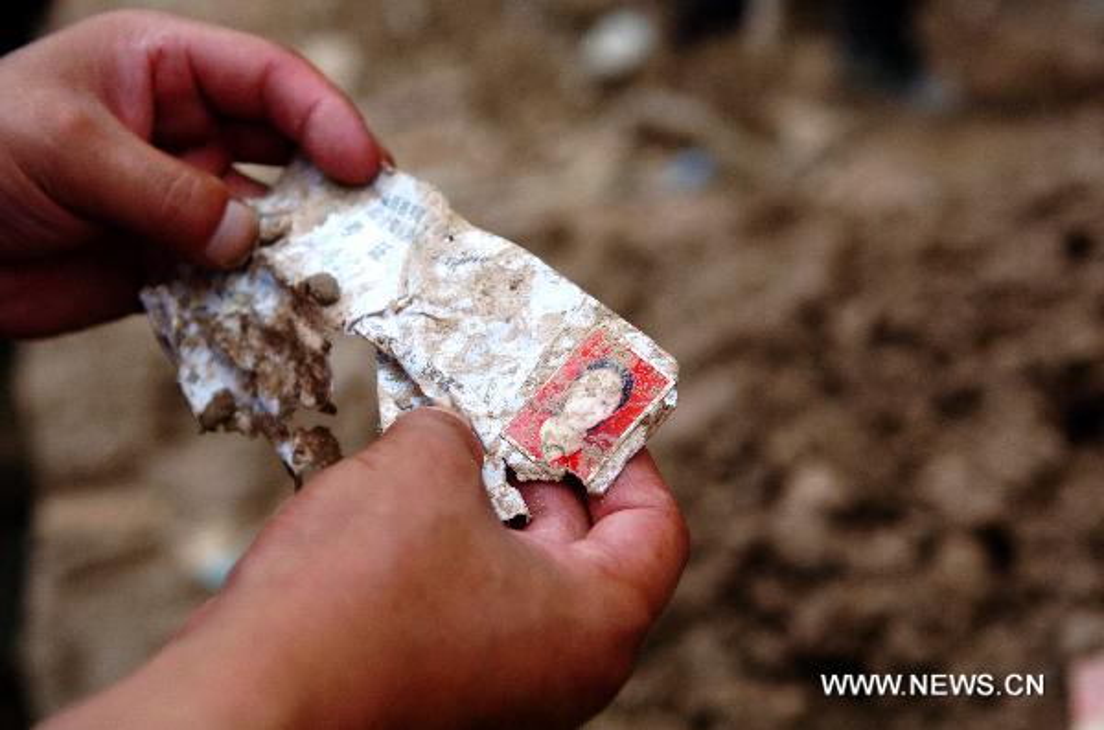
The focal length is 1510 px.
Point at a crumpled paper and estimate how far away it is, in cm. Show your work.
Pixel: (418, 335)
Edges: (149, 287), (672, 398)
Size in pixels = √((672 - 149)² + (398 - 287)²) = 535 px
Physical size ≈ 13.5 cm
Depth = focal length × physical size / size in pixels = 1510 × 13.5 / 535 = 38.1 cm
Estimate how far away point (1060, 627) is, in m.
0.461
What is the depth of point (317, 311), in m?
0.389
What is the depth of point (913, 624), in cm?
47.2
